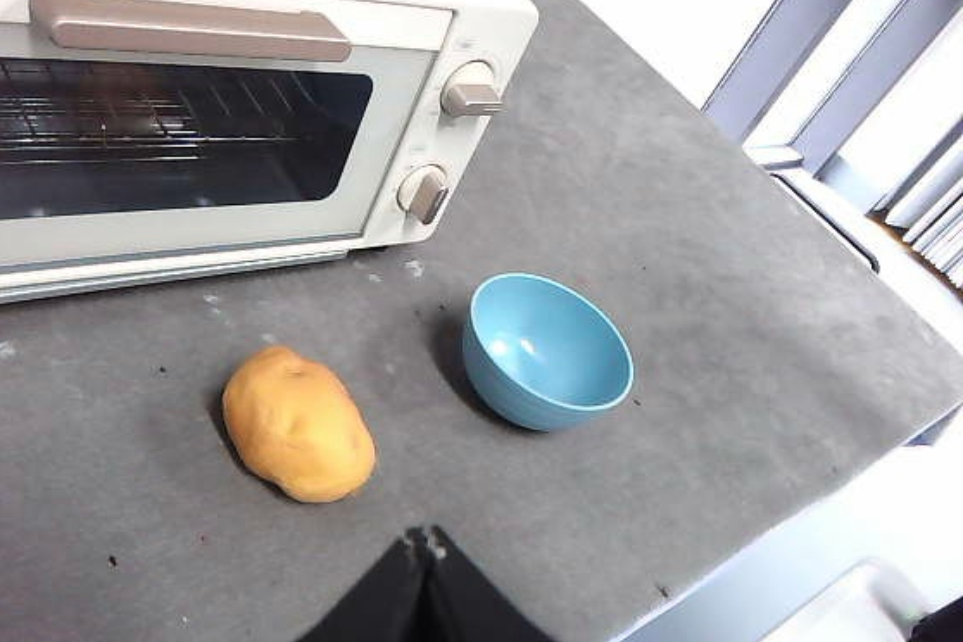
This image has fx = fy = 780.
**In the approach direction, what's the distance between the fingertips and the handle seen at (78, 21)? Roughly is fine. Reply in plain English.**
Measured along the approach axis, the fingertips are short of the handle seen at (78, 21) by 22 centimetres.

**You're trying to reach the handle seen at (78, 21). Move left or right? Reply in plain English.**
Compared with the jaws, the handle seen at (78, 21) is off to the left.

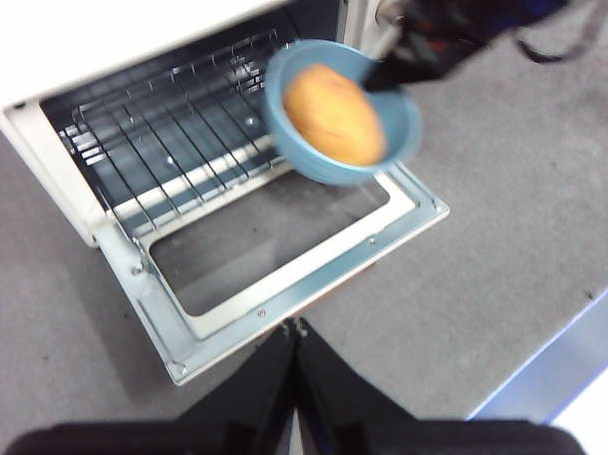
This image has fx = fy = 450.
**In the approach direction, what's the distance between the fingertips and the potato? Roughly is fine. Reply in plain English.**
Measured along the approach axis, the fingertips are short of the potato by 27 centimetres.

**You're trying to reach the blue bowl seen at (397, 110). Move left or right? Reply in plain English.**
Compared with the jaws, the blue bowl is off to the right.

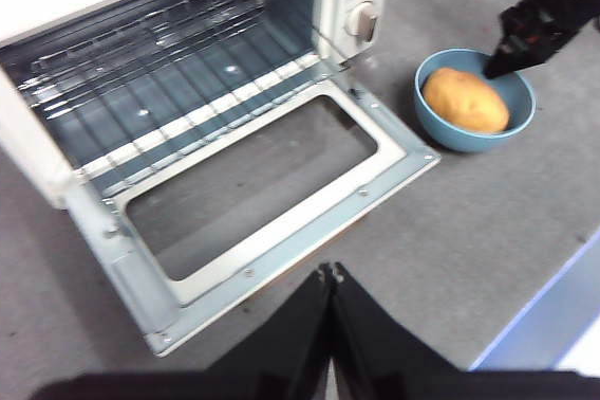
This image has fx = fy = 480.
**In the approach direction, what's the distance between the fingertips and the blue bowl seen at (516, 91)? Roughly is fine. Reply in plain English.**
Measured along the approach axis, the fingertips are short of the blue bowl by 39 centimetres.

**You're trying to reach the blue bowl. Move left or right? Reply in plain English.**
Compared with the jaws, the blue bowl is off to the right.

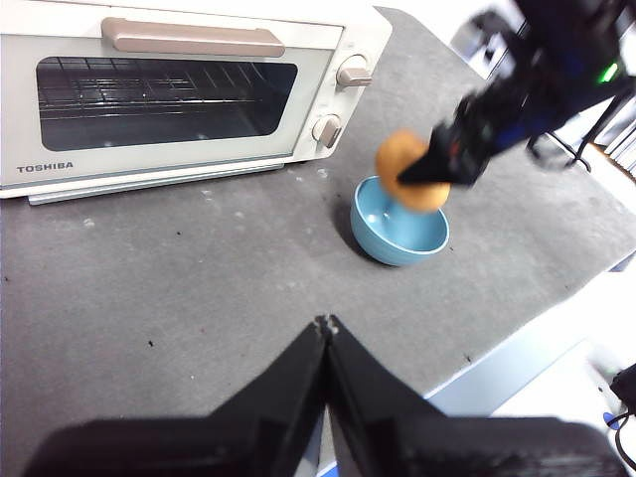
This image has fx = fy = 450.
**In the approach direction, what's the distance between the fingertips and the blue bowl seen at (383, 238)? Roughly is fine. Reply in plain English.**
Measured along the approach axis, the fingertips are short of the blue bowl by 34 centimetres.

**You're trying to reach the handle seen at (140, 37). Move left or right? Reply in plain English.**
Compared with the jaws, the handle is off to the left.

